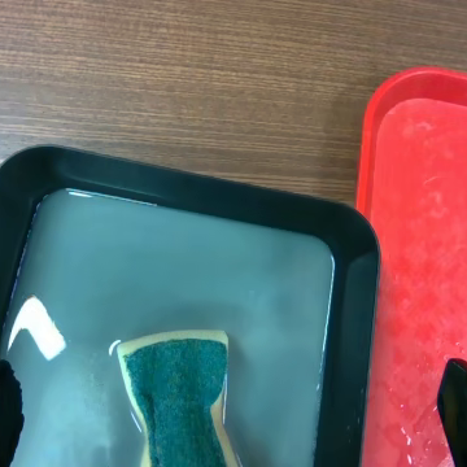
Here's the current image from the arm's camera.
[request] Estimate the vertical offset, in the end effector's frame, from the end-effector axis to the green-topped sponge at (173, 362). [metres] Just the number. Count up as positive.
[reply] -0.066
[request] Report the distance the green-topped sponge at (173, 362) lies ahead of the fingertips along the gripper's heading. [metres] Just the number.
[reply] 0.077
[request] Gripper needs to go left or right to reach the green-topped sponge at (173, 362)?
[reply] left
